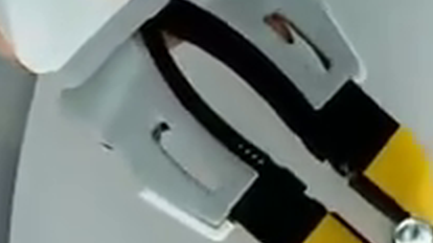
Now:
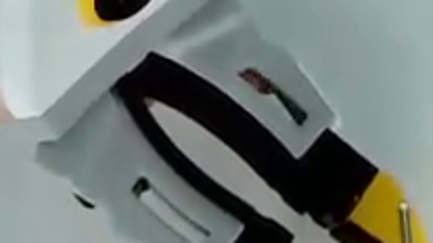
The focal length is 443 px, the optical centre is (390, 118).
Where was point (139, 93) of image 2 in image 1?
moved
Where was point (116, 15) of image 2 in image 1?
moved
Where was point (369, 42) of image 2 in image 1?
out of view
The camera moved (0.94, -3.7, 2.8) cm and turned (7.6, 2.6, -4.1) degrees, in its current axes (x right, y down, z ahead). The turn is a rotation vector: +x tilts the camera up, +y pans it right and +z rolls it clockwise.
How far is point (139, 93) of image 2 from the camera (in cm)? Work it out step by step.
In image 1: it moved, so can't triangulate
Estimated depth ≈ 12.1 cm
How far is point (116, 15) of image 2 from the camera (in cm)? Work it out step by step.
In image 1: it moved, so can't triangulate
Estimated depth ≈ 8.4 cm
